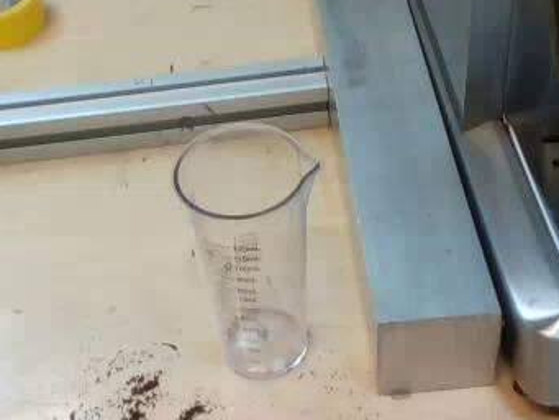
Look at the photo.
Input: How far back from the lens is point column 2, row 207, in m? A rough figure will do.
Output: roughly 0.55 metres
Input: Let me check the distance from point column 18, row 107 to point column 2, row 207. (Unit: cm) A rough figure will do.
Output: roughly 6 centimetres
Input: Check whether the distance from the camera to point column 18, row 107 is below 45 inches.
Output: yes
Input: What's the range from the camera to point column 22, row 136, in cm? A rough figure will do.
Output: roughly 57 centimetres
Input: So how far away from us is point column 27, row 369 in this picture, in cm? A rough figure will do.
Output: roughly 47 centimetres
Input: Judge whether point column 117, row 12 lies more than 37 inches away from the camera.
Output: no
